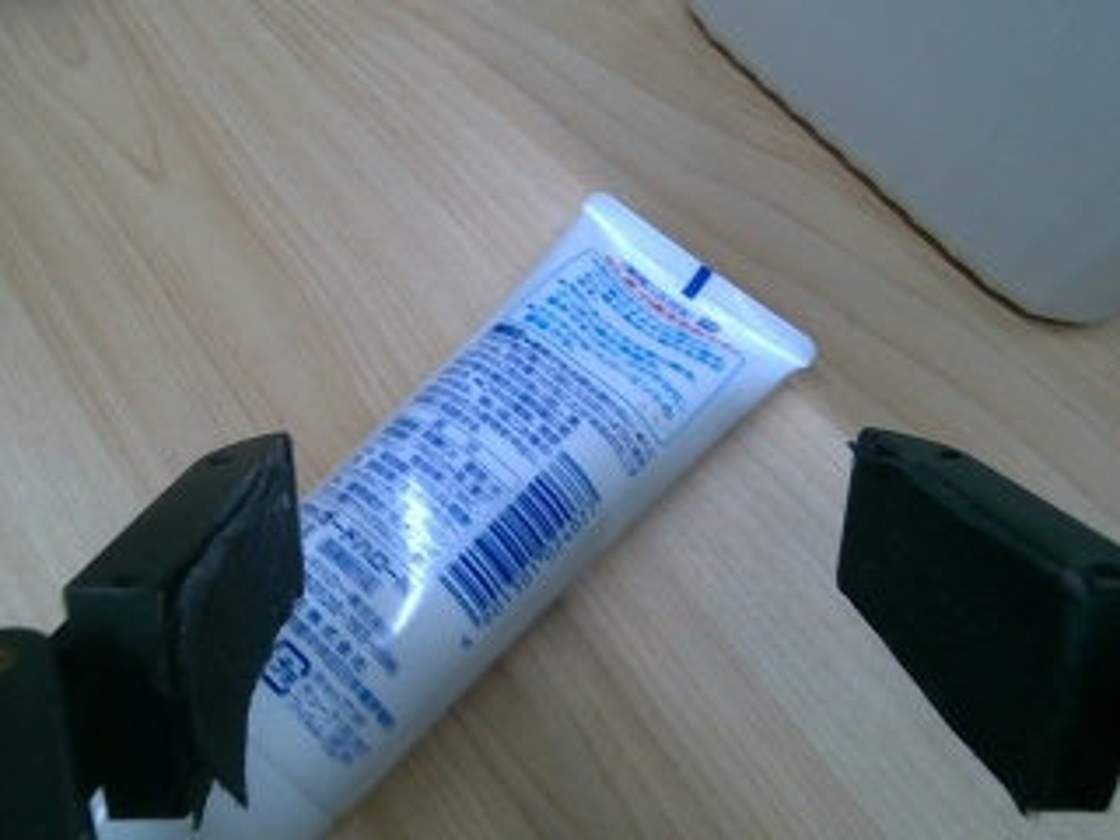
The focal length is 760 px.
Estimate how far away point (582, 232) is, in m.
0.17
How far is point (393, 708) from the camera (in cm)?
11.3
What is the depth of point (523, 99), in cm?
20.3
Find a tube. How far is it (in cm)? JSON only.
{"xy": [502, 488], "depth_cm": 12.7}
